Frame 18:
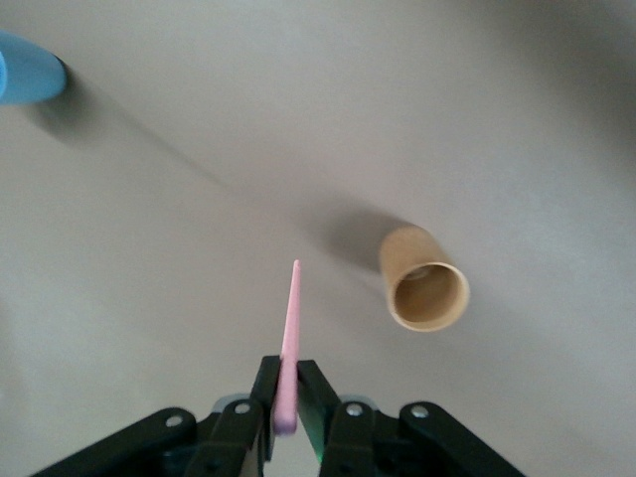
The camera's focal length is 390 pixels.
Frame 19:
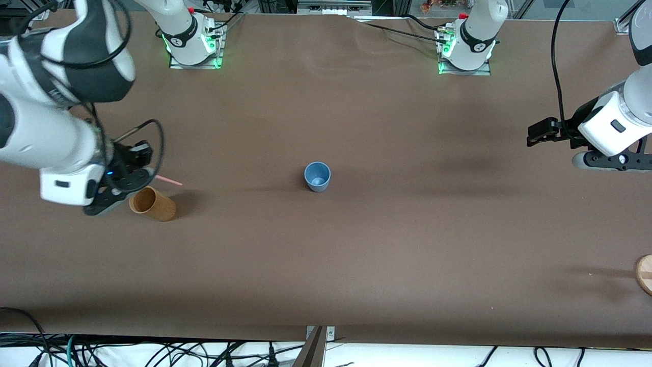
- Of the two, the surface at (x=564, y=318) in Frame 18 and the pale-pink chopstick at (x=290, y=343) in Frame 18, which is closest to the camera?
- It's the pale-pink chopstick at (x=290, y=343) in Frame 18.
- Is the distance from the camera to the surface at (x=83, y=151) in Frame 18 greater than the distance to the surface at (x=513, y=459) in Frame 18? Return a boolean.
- false
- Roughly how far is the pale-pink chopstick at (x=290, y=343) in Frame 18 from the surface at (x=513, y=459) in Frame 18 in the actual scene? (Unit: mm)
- 630 mm or so.
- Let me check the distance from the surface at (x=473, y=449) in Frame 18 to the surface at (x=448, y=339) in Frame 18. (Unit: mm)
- Close to 484 mm.
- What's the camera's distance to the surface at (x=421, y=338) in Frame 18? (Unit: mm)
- It's about 553 mm away.
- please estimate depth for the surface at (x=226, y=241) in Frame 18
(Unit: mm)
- 523 mm from the camera.
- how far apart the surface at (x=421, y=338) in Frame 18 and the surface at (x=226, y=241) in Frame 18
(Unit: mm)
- ~309 mm
